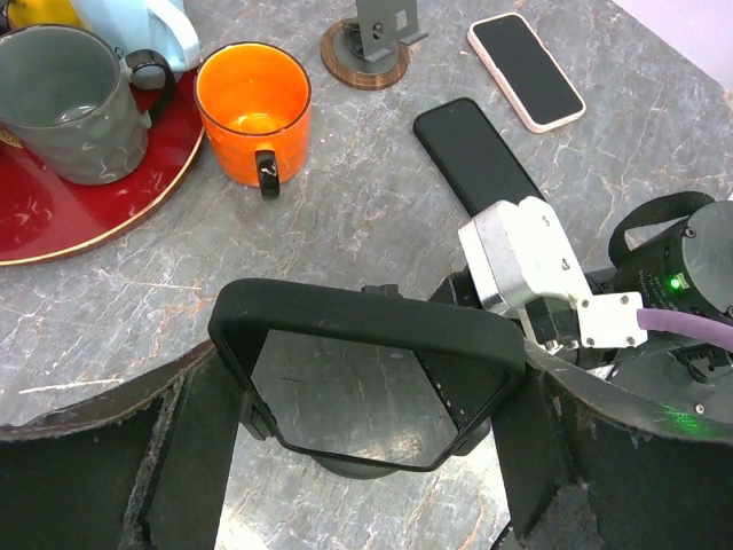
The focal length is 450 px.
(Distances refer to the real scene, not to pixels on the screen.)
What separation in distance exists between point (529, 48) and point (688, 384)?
385 mm

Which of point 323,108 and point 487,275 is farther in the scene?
point 323,108

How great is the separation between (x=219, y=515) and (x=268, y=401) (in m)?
0.036

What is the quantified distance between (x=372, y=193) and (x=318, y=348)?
1.085 feet

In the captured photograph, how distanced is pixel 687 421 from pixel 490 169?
0.396m

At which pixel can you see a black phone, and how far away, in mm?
[345,384], 122 mm

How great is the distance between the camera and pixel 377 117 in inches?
17.79

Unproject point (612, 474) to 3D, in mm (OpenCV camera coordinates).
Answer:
(36, 30, 66)

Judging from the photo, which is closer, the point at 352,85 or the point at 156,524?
the point at 156,524

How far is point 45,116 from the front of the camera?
1.151ft

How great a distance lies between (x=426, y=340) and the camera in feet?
0.320

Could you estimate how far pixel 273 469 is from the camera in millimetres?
332

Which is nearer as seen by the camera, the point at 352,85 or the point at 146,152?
the point at 146,152

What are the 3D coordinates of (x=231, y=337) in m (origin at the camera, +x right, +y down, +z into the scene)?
(-0.033, 0.014, 0.105)

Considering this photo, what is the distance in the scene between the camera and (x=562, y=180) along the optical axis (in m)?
0.462

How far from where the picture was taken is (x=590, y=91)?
512 mm

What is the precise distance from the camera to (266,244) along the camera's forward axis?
1.276 ft

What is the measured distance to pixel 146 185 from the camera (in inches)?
15.08
